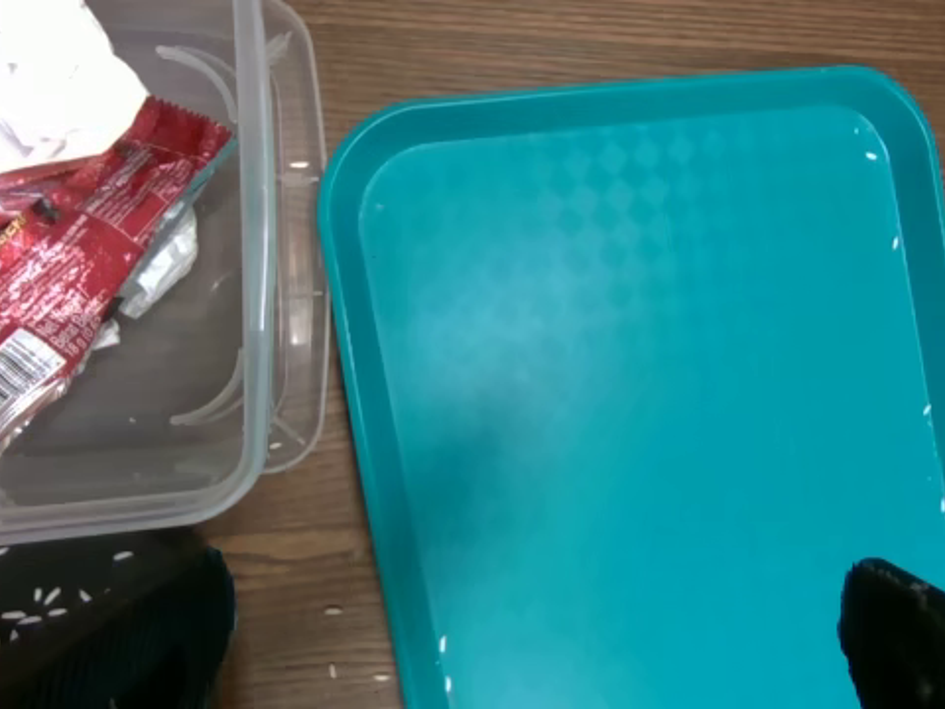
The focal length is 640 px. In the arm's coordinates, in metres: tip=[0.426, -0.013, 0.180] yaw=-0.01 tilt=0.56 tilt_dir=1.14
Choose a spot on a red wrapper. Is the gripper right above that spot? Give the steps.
Red wrapper: pixel (6, 276)
Where the gripper would land: (431, 454)
Gap right in the picture ≈ -0.139 m
Gap up in the picture ≈ 0.063 m
Picture right, in the arm's axes = (cos(yaw), sin(yaw)) = (cos(-0.01), sin(-0.01)) = (1.000, -0.010)
Picture up, in the arm's axes = (-sin(yaw), cos(yaw)) = (0.010, 1.000)
Move = gap right × picture right + gap up × picture up = -0.139 × (1.000, -0.010) + 0.063 × (0.010, 1.000) = (-0.138, 0.064) m
Goal = tip + move = (0.426, -0.013) + (-0.138, 0.064) = (0.288, 0.051) m
Distance to move = √((-0.138)² + 0.064²) = 0.152 m
Lined up (within 0.02 m)? 0.152 ≥ 0.02, so no
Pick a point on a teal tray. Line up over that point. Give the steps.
Teal tray: pixel (656, 337)
Where the gripper would land: (431, 454)
Gap right in the picture ≈ 0.101 m
Gap up in the picture ≈ 0.052 m
Picture right, in the arm's axes = (cos(yaw), sin(yaw)) = (cos(-0.01), sin(-0.01)) = (1.000, -0.010)
Picture up, in the arm's axes = (-sin(yaw), cos(yaw)) = (0.010, 1.000)
Move = gap right × picture right + gap up × picture up = 0.101 × (1.000, -0.010) + 0.052 × (0.010, 1.000) = (0.102, 0.051) m
Goal = tip + move = (0.426, -0.013) + (0.102, 0.051) = (0.528, 0.038) m
Distance to move = √(0.102² + 0.051²) = 0.114 m
Lined up already (within 0.02 m)? 0.114 ≥ 0.02, so no
